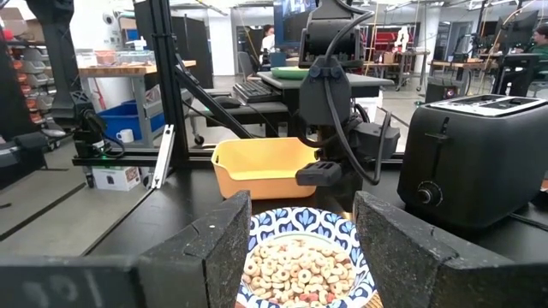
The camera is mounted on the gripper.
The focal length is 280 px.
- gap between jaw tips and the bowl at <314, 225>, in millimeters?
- Close to 298 millimeters.
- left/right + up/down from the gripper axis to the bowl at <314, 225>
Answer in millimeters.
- It's 40 millimeters right and 175 millimeters down.
